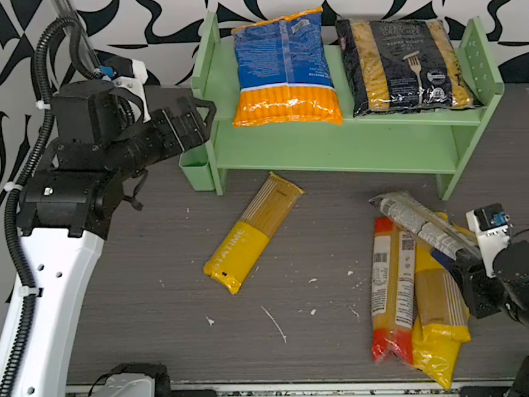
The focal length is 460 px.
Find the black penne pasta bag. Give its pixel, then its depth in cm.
(407, 65), 80.1 cm
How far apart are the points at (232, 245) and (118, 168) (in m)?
0.46
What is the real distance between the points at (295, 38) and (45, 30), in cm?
48.4
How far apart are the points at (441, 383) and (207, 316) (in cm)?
42.9
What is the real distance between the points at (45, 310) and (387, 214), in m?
0.58
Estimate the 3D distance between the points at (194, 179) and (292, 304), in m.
0.33
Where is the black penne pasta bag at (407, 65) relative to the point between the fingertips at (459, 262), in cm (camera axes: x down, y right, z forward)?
-31.9, -6.4, 8.2
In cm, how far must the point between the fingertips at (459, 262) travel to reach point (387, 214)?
16.5
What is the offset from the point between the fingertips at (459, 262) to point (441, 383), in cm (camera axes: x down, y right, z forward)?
22.0, -1.1, 5.8
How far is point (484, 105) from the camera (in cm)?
77.7
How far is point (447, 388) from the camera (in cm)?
77.7
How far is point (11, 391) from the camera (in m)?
0.38
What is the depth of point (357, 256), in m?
0.93
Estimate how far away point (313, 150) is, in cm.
93.5
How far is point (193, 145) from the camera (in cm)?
61.4
